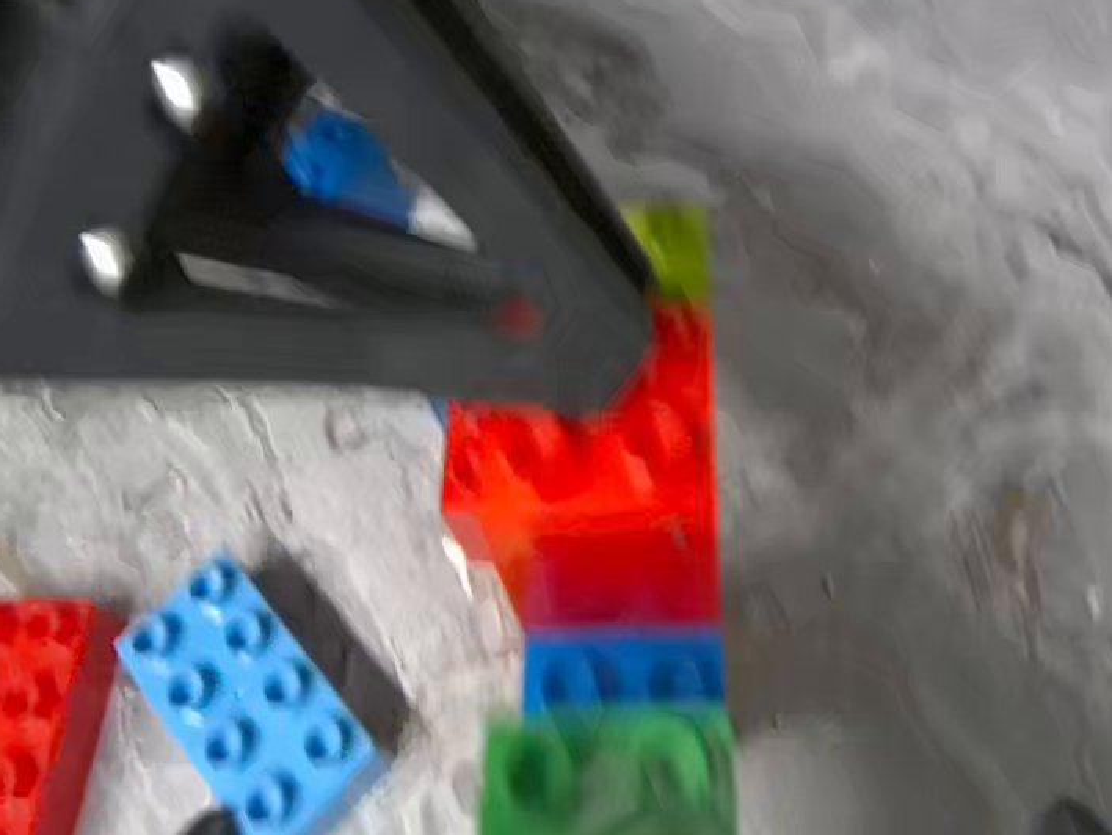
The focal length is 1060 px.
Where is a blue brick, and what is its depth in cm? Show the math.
Position in the image: (239, 692)
Endpoints: (170, 599), (331, 823)
Span in the image = √((331 − 170)² + (823 − 599)²) = 276 px
Physical span ≈ 6.4 cm
Depth = focal length × physical span / span in the image = 1060 × 6.4 / 276 = 24.6 cm
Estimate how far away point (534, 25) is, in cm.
36.9
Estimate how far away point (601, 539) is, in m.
0.141
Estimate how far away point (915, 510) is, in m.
0.275
